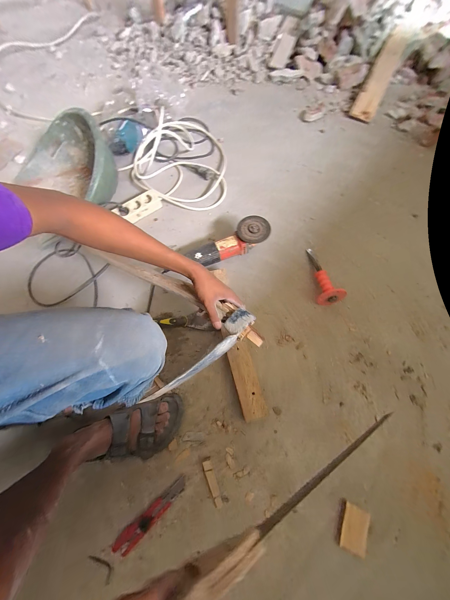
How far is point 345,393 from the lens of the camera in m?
0.503

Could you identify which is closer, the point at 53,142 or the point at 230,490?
the point at 230,490

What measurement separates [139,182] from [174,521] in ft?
3.362

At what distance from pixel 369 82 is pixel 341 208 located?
32.06 inches

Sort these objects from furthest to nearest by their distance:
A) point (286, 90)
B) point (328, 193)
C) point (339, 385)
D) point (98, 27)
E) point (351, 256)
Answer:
1. point (98, 27)
2. point (286, 90)
3. point (328, 193)
4. point (351, 256)
5. point (339, 385)

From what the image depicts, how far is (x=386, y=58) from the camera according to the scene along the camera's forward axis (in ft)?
3.263

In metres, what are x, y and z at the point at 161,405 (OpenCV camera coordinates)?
(-0.152, 0.254, 0.465)

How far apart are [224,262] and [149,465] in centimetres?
56.9

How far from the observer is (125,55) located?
3.477 ft

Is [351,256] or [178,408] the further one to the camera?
[351,256]

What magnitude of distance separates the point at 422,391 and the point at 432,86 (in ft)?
4.630

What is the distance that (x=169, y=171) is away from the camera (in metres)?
0.785

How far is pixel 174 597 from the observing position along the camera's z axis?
202 millimetres

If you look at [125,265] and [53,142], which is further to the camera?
[53,142]

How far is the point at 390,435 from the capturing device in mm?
469

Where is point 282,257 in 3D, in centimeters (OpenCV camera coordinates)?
(19.1, -14.2, 64.4)

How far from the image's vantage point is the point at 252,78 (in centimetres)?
101.7

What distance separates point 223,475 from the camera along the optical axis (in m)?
0.441

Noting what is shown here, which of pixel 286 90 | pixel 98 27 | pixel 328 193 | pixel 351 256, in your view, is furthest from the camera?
pixel 98 27

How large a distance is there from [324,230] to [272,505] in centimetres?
78.0

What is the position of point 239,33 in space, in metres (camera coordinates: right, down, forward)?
(0.075, -1.428, 1.036)

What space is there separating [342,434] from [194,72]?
5.463ft

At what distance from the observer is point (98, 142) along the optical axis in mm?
604
